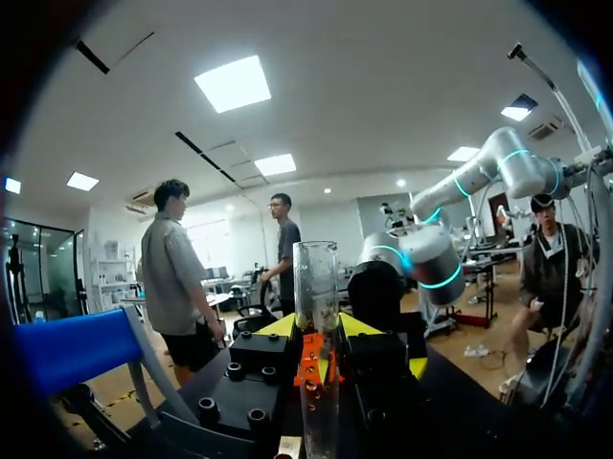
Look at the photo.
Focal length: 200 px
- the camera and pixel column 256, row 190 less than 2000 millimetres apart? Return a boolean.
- false
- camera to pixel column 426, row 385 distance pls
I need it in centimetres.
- approx. 29.9 centimetres
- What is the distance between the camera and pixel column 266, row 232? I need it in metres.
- approx. 5.237 metres
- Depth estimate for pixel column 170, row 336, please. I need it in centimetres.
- approx. 70.4 centimetres
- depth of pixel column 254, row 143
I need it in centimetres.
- approx. 243.3 centimetres
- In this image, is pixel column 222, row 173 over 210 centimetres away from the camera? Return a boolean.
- true
